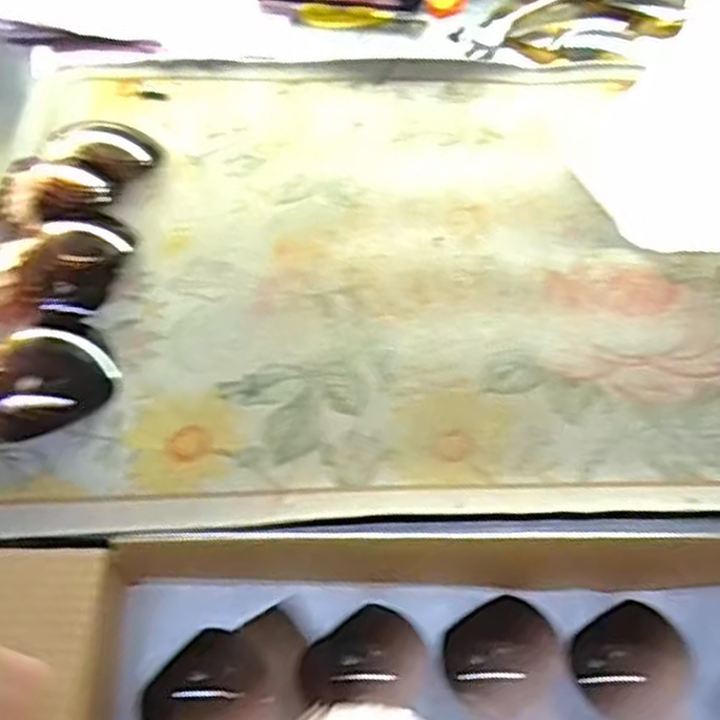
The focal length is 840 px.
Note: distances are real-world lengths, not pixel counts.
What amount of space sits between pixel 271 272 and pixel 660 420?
254 mm

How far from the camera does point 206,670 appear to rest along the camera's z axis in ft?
1.564

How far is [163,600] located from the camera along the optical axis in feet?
1.524

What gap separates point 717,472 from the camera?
1.492 feet

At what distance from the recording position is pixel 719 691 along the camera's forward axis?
0.443m

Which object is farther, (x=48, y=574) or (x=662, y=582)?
(x=662, y=582)

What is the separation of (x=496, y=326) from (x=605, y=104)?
0.794 ft

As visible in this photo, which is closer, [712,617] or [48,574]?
[48,574]

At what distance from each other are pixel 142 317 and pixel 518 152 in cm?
29.1

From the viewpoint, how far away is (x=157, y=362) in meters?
0.494

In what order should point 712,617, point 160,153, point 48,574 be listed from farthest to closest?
point 160,153, point 712,617, point 48,574

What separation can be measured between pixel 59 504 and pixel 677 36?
22.95 inches

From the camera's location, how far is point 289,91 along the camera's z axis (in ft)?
2.128

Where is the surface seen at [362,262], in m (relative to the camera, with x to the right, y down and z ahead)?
(0.001, -0.063, 0.543)

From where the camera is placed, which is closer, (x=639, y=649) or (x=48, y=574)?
(x=48, y=574)

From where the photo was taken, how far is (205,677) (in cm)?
47.6

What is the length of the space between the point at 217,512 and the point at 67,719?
0.379 ft

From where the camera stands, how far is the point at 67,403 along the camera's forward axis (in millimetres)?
496

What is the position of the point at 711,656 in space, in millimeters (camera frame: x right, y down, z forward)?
(191, 161, 453)

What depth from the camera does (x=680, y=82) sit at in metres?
0.646

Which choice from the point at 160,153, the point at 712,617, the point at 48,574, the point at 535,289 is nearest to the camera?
the point at 48,574

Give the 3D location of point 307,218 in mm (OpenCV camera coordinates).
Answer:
(-35, -96, 567)

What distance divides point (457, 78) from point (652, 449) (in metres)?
0.346
